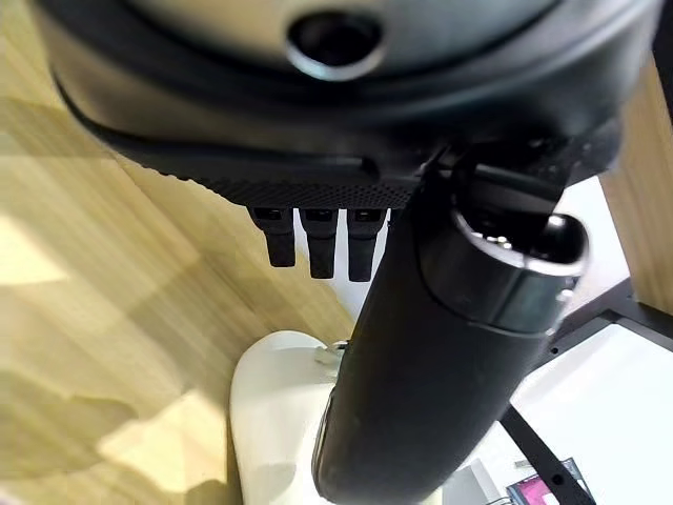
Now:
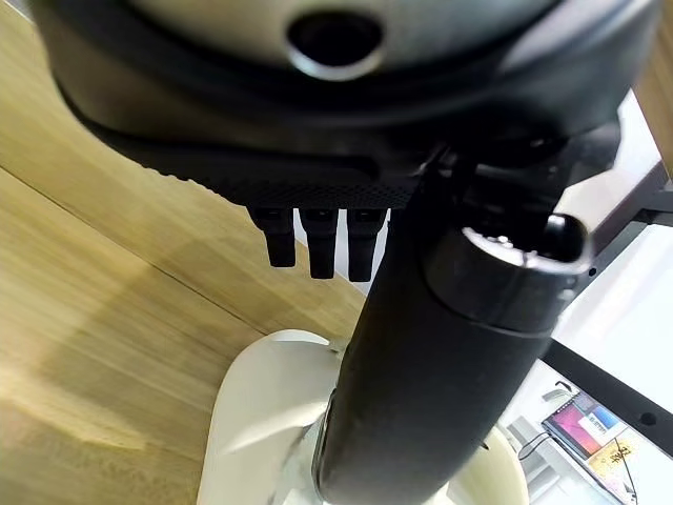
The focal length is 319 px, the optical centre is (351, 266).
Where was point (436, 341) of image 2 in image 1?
on the gripper
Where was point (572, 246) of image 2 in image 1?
on the gripper
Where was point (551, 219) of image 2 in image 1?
on the gripper
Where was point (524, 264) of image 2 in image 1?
on the gripper
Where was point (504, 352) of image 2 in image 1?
on the gripper
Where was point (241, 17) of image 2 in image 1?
on the gripper
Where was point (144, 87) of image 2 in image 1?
on the gripper
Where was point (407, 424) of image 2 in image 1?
on the gripper
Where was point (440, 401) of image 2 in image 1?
on the gripper
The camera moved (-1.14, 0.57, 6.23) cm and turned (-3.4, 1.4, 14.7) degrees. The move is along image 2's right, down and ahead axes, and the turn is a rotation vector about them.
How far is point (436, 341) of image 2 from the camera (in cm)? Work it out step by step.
In image 1: it moves with the camera, so can't triangulate
Depth ~ 6.3 cm
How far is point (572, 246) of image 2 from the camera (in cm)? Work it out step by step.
In image 1: it moves with the camera, so can't triangulate
Depth ~ 5.6 cm
